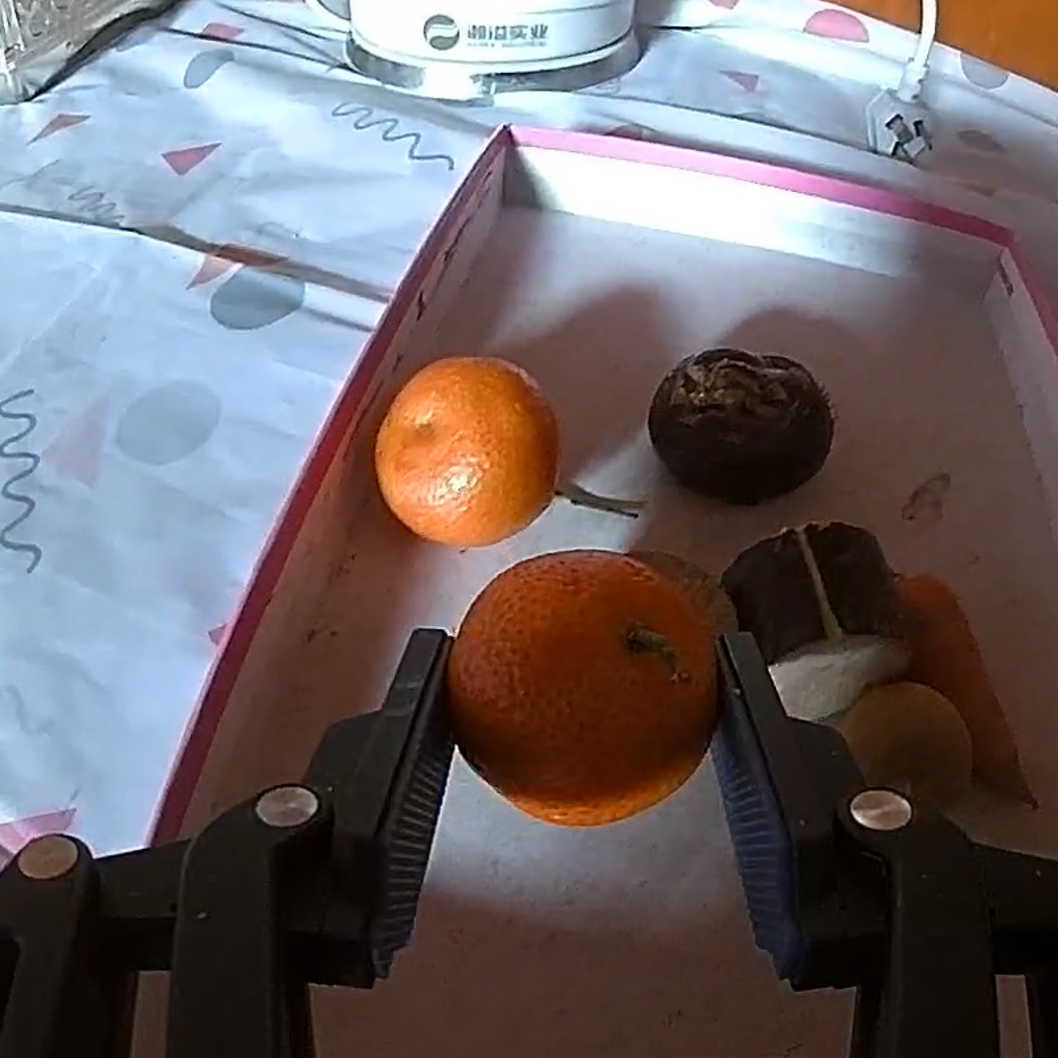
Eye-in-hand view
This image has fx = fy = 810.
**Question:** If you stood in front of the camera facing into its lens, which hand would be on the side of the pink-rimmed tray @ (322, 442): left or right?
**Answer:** right

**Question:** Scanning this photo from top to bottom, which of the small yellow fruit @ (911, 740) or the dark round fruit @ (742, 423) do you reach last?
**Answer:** the small yellow fruit

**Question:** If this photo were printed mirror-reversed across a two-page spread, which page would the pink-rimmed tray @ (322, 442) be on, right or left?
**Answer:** right

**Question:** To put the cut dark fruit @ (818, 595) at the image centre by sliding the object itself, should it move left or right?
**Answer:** left

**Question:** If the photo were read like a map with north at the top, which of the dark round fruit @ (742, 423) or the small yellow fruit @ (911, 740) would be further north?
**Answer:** the dark round fruit

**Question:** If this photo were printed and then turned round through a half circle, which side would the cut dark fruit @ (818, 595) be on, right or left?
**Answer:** left

